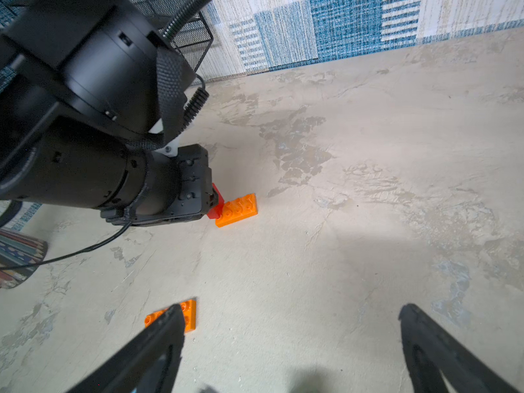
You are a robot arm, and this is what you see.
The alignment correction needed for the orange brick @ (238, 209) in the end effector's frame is 83 mm to the left and 77 mm down.
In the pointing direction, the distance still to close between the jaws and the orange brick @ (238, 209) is 221 mm.
